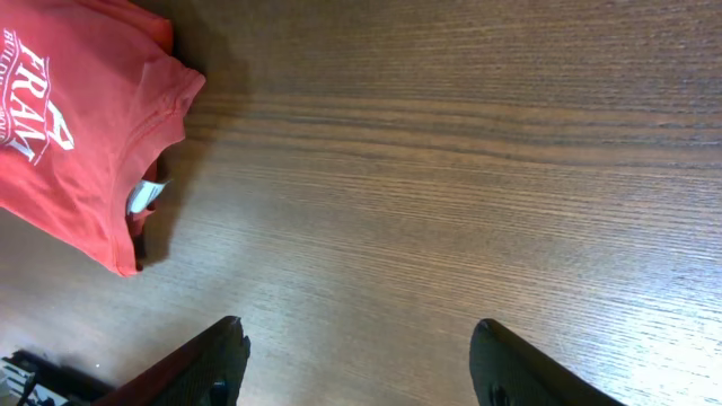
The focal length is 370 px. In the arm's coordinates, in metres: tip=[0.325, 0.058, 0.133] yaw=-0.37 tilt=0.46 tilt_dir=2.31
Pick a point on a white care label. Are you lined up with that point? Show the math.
White care label: at (147, 191)
Where the gripper would land: (454, 209)
Gap right in the image ≈ -0.243 m
Gap up in the image ≈ -0.005 m, ignoring height (the point only appears above the landing spot because of the viewpoint)
Image right, in the arm's axes = (cos(yaw), sin(yaw)) = (cos(-0.37), sin(-0.37)) = (0.932, -0.362)
Image up, in the arm's axes = (-sin(yaw), cos(yaw)) = (0.362, 0.932)
Move = gap right * image right + gap up * image up = -0.243 * (0.932, -0.362) + (-0.005) * (0.362, 0.932) = (-0.228, 0.083) m
Goal = tip + move = (0.325, 0.058) + (-0.228, 0.083) = (0.097, 0.141) m
Distance to move = sqrt((-0.228)^2 + 0.083^2) = 0.243 m
Lined up (within 0.02 m)? 0.243 >= 0.02, so no
